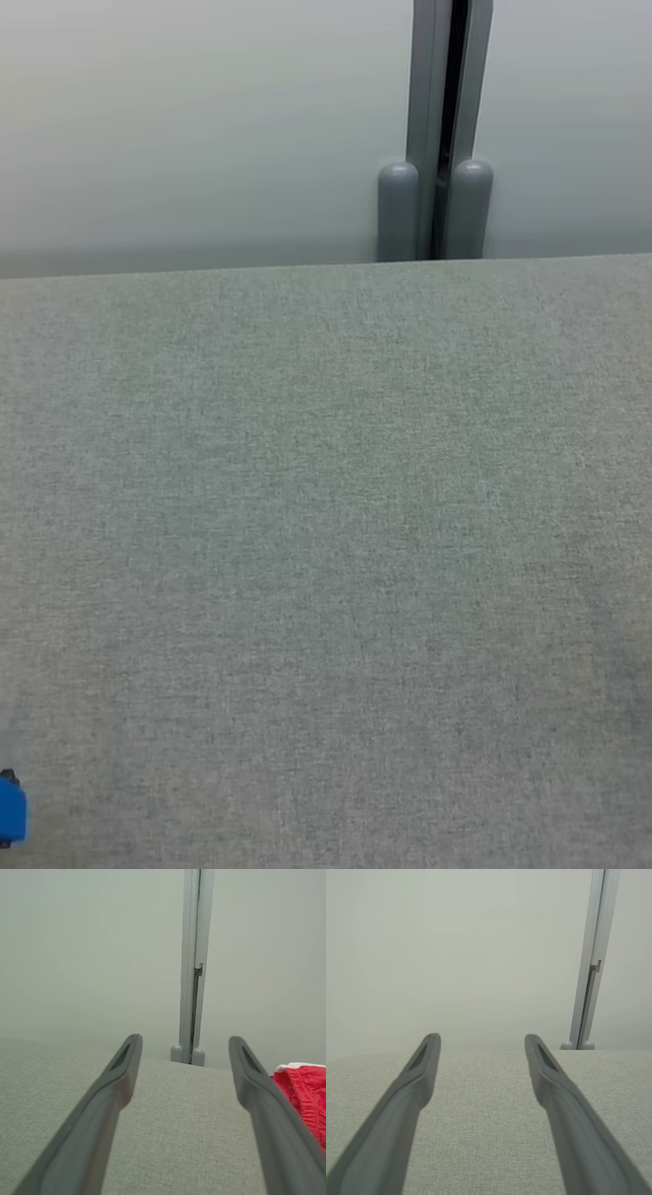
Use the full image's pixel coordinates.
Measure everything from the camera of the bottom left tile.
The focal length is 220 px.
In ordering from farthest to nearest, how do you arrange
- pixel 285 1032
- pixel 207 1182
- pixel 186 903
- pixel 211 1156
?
pixel 285 1032, pixel 186 903, pixel 211 1156, pixel 207 1182

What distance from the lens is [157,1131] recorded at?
265 millimetres

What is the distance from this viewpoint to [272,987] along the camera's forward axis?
0.540 m

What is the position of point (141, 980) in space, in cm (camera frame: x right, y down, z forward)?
(-6.2, -15.1, 64.8)

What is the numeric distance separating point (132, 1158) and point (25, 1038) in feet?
2.774

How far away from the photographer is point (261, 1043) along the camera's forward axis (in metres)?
0.614

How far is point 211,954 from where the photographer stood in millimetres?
555

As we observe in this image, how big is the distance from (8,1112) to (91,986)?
482 mm

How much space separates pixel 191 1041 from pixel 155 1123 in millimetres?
450

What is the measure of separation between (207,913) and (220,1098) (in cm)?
43.3

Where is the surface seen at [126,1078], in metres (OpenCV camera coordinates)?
(-0.013, 0.017, 0.084)

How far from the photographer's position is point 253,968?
0.536 metres

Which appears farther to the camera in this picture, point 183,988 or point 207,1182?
point 183,988

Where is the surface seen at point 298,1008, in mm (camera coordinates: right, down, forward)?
(353, -63, 540)

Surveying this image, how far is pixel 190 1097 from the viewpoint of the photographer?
0.322 metres

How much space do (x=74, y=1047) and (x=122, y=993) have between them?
26.1 cm

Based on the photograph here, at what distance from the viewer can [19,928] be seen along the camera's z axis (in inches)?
27.72

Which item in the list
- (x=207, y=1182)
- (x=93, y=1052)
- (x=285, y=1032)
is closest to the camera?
(x=207, y=1182)

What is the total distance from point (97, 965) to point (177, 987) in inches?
9.72

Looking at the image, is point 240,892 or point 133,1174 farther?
point 240,892

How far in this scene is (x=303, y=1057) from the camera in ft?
1.937

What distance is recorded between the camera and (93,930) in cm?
62.9

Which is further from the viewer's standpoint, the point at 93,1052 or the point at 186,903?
the point at 186,903
